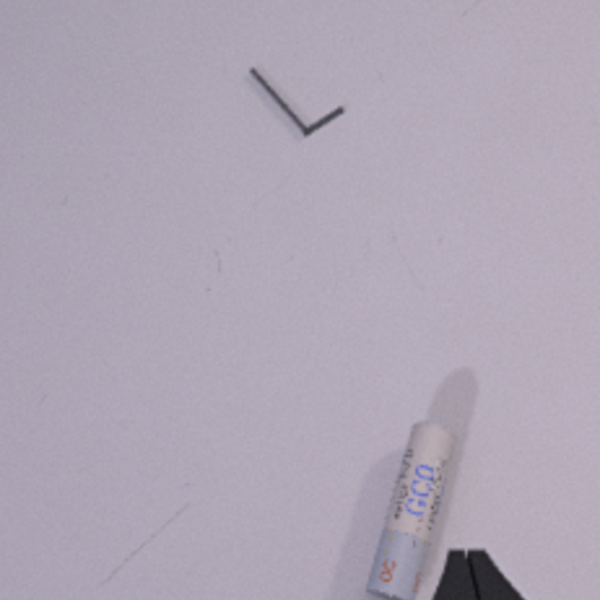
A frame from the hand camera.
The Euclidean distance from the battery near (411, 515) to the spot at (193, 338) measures 11.4 cm.
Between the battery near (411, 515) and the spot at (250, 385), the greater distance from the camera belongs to the spot at (250, 385).
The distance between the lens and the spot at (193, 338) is 30.0 cm.
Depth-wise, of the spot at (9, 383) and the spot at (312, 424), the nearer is the spot at (312, 424).
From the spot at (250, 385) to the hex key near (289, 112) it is 12.9 cm.
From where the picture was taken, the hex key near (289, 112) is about 34.2 cm away.
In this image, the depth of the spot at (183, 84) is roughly 37.8 cm.
